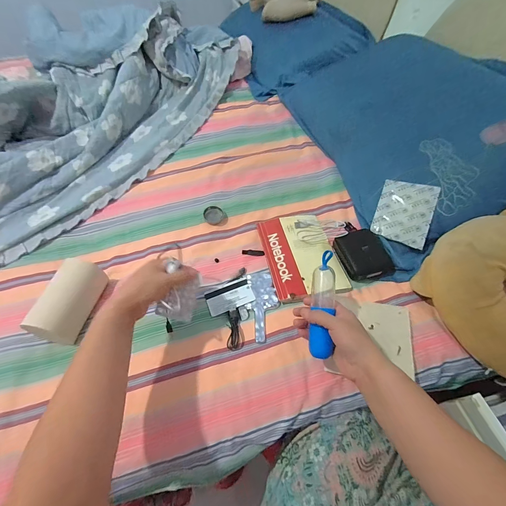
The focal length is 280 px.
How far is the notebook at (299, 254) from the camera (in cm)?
55.2
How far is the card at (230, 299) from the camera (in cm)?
51.3
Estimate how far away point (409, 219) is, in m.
0.545
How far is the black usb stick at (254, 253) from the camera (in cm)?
57.1
